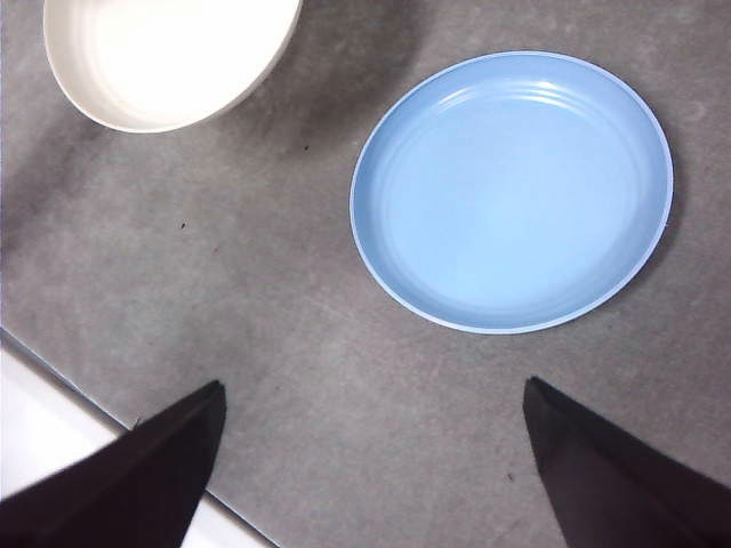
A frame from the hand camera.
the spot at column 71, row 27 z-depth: 383 mm.
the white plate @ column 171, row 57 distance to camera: 381 mm.
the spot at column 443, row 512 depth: 301 mm.
